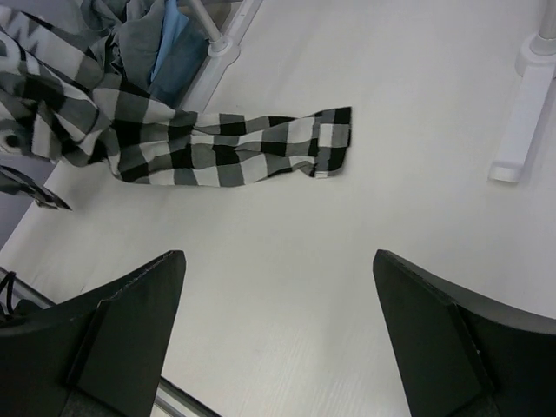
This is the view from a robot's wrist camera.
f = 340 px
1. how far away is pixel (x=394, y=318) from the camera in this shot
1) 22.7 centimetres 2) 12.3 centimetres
2
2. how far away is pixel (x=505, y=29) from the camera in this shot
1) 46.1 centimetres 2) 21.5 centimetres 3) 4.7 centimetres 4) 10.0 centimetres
1
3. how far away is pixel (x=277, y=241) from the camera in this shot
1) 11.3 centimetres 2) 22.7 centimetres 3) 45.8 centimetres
3
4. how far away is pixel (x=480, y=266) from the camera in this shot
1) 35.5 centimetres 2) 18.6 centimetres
1
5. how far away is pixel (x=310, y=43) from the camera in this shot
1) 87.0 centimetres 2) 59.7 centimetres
2
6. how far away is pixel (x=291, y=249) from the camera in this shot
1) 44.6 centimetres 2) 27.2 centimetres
1
